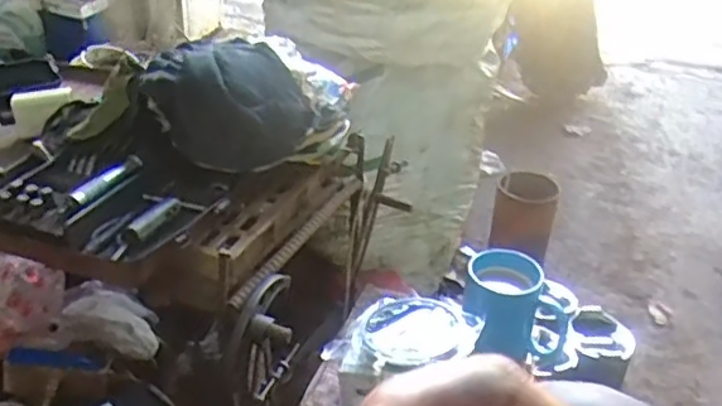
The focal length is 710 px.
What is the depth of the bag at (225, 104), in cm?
71.0
